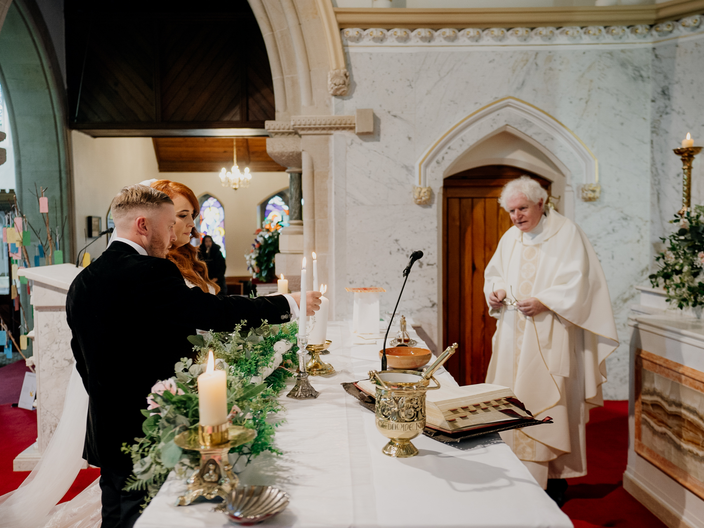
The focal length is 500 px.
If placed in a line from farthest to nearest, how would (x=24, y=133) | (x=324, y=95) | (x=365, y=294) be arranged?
(x=24, y=133), (x=324, y=95), (x=365, y=294)

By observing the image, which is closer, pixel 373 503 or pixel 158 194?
pixel 373 503

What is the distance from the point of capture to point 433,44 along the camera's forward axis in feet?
14.3

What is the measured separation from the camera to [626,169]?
4.55m

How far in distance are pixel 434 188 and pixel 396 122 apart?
26.0 inches

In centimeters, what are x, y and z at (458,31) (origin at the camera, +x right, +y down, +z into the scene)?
(91, -200, 438)

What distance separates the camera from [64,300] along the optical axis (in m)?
3.31

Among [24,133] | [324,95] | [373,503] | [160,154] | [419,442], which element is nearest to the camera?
[373,503]

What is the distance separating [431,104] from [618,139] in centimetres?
169

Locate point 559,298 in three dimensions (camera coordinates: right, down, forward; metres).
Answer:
(1.23, 0.20, 3.03)

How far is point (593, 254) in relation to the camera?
3169 mm

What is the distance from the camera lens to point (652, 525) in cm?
289

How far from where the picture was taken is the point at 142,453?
134 cm

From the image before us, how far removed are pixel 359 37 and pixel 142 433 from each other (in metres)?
3.71

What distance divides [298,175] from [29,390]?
130 inches

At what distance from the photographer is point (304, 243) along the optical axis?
15.2 ft

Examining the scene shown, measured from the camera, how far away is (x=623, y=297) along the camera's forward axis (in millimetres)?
4671

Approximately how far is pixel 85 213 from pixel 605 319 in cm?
734

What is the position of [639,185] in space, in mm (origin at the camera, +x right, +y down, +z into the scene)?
(2552, -699, 4569)

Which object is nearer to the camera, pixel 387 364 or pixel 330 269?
pixel 387 364

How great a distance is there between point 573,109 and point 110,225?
28.4 feet

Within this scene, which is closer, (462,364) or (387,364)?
(387,364)

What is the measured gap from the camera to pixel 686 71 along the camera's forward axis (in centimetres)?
437
